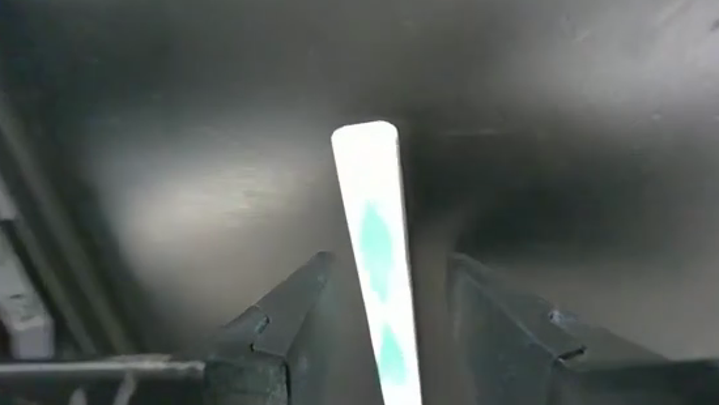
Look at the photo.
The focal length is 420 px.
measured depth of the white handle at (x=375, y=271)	11.4 cm
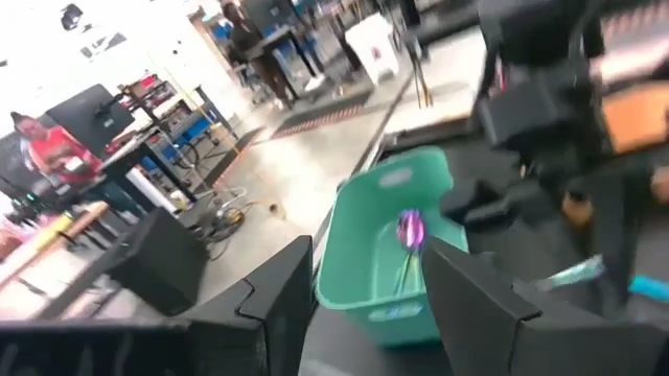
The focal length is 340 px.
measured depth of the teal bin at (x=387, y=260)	56.2 cm
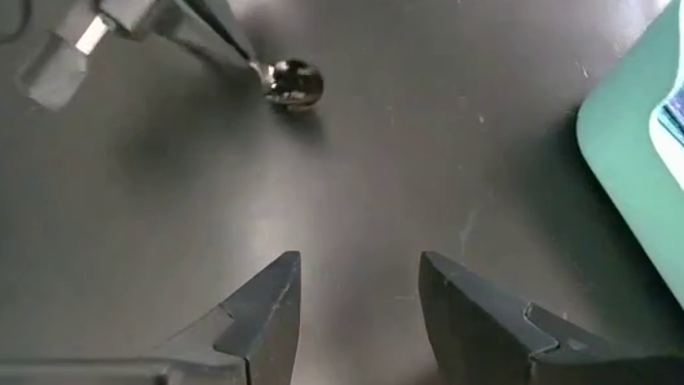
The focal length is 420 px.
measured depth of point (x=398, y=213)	28.6 cm
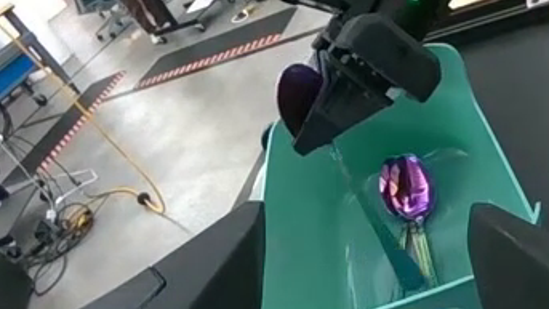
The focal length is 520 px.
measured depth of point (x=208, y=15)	479.7 cm
